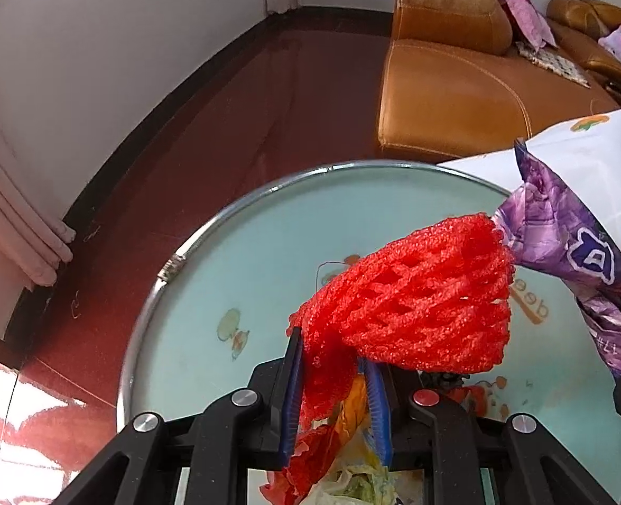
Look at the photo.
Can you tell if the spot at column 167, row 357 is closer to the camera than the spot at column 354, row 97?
Yes
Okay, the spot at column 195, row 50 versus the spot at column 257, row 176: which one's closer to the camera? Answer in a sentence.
Pretty sure it's the spot at column 257, row 176.
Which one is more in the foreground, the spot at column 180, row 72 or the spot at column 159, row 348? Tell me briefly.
Going with the spot at column 159, row 348.
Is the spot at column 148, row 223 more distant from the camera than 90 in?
No
